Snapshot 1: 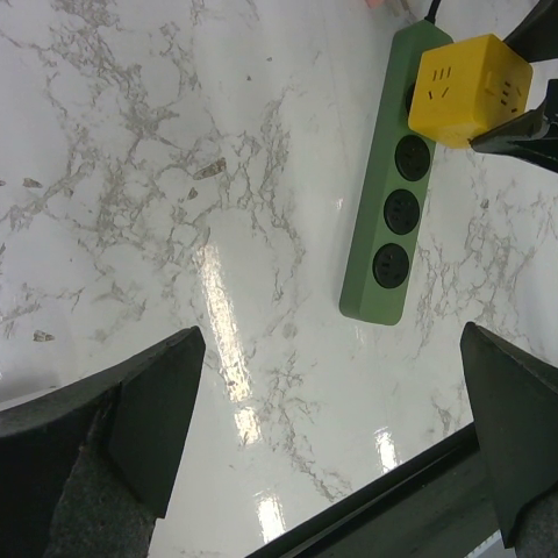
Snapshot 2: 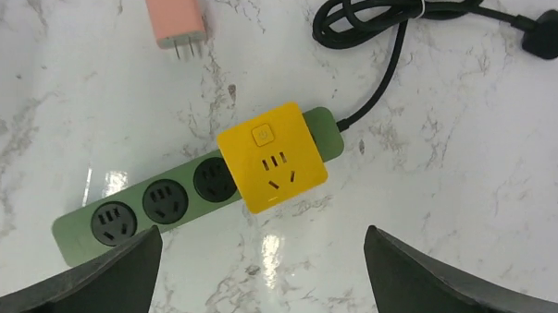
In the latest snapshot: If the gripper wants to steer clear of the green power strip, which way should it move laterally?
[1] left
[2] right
[2] right
